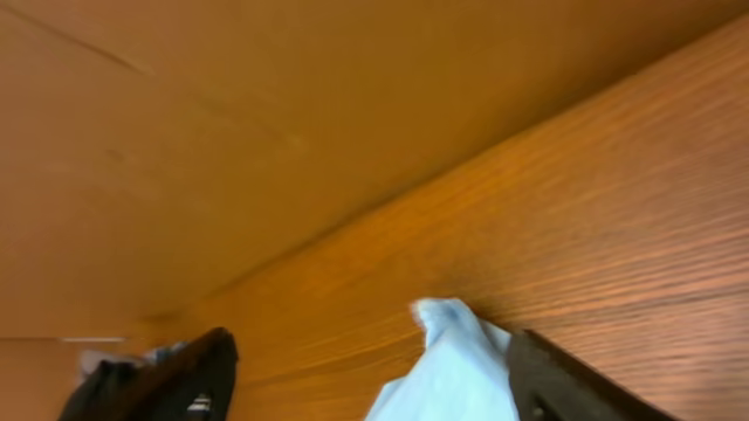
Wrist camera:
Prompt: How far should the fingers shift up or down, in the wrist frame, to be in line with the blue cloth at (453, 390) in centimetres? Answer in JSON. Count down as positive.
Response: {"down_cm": 18.2}

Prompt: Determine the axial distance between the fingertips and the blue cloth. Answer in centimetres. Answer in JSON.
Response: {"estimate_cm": 14.0}

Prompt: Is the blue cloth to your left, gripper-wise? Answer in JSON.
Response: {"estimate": false}

